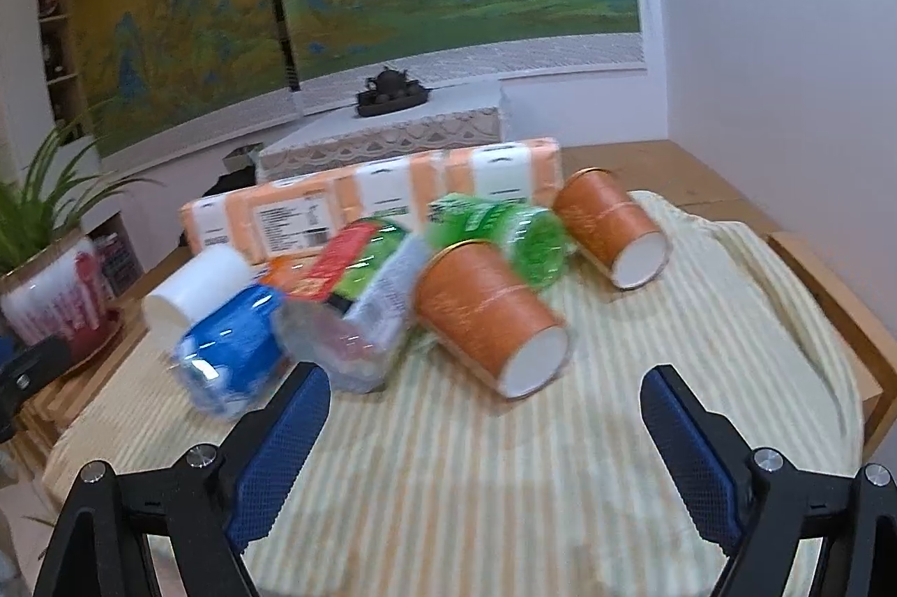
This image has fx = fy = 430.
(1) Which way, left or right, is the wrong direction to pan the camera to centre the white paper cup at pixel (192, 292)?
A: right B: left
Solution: A
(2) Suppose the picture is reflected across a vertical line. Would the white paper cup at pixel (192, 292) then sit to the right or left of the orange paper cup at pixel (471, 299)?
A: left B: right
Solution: B
